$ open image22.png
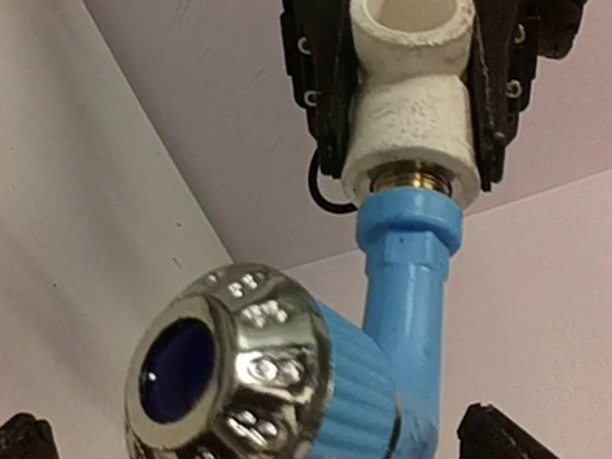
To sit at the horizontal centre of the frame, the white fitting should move left.
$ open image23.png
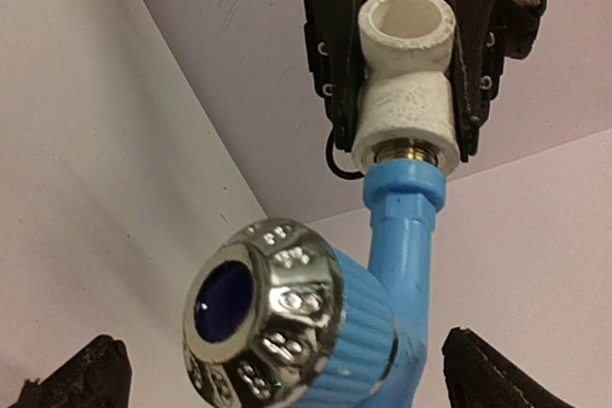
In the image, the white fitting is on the right.
